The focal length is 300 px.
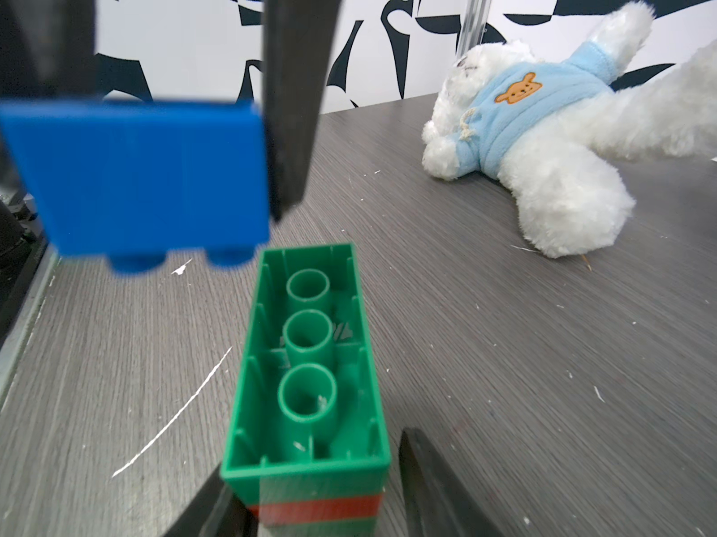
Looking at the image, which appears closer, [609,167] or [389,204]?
[609,167]

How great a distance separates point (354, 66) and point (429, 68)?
17.8 cm

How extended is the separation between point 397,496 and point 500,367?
0.298ft

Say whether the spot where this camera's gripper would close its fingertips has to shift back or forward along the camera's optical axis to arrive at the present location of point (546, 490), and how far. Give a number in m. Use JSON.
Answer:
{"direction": "forward", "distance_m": 0.045}

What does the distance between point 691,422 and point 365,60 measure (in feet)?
2.129

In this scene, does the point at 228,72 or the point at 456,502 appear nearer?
the point at 456,502

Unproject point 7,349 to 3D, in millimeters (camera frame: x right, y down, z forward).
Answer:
(-232, 50, 182)

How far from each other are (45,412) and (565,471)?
0.888 ft

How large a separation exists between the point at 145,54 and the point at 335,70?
0.319 meters

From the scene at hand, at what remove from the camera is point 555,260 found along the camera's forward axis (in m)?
0.256

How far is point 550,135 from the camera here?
29.0cm

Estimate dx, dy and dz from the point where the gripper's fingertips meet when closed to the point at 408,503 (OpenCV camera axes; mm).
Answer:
(20, 13, -6)

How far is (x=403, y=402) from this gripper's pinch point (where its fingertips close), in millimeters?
79

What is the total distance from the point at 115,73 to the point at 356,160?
1.257 ft

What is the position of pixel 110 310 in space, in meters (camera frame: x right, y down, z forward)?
(-0.184, 0.029, 0.209)

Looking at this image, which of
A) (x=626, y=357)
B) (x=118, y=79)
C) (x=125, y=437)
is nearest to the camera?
(x=125, y=437)

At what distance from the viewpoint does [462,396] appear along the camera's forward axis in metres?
0.170

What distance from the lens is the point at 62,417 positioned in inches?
6.07

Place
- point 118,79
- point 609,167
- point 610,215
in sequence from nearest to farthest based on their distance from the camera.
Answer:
point 610,215, point 609,167, point 118,79

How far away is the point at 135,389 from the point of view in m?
0.167

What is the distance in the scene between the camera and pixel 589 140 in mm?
283

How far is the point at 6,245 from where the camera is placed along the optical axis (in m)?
0.226

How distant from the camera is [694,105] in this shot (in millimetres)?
217

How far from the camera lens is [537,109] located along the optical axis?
0.980 ft

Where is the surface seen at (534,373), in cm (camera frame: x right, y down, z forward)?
(10.1, 5.7, 18.1)

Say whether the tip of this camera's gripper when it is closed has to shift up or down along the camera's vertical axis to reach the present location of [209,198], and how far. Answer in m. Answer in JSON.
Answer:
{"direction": "up", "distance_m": 0.062}

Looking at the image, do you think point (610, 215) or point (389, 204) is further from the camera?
point (389, 204)
